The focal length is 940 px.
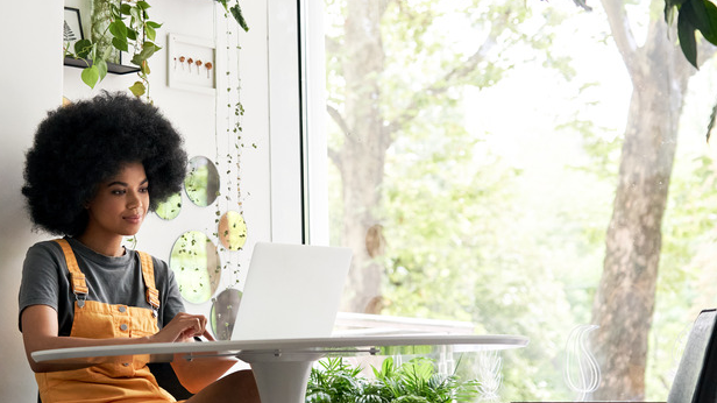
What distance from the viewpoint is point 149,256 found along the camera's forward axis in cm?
261

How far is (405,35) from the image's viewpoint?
14.9 ft

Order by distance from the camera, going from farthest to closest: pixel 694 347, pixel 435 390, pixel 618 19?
pixel 618 19, pixel 435 390, pixel 694 347

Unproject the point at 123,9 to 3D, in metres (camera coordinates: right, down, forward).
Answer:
(-0.76, -0.62, 3.00)

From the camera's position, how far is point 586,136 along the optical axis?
3.93 meters

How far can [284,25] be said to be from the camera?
13.2 feet

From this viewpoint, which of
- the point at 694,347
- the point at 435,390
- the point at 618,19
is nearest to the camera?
the point at 694,347

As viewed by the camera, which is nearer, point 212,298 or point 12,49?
point 12,49

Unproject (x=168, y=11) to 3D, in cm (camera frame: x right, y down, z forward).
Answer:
(-71, -71, 350)

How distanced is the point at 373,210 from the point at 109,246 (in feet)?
6.94

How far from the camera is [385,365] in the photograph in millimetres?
3463

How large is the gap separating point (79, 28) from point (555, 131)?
6.55 feet

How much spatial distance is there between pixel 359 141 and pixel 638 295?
1.45 metres

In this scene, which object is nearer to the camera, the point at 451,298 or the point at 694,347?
the point at 694,347

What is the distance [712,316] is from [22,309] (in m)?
1.58

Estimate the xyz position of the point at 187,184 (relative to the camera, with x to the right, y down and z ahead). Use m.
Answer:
(-0.64, -0.06, 3.49)

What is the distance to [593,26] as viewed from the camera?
394 centimetres

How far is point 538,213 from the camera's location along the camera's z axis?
13.3 ft

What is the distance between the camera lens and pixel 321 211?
167 inches

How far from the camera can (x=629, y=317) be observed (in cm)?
388

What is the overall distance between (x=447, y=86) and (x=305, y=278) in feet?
8.37

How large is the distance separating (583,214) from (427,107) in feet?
3.09
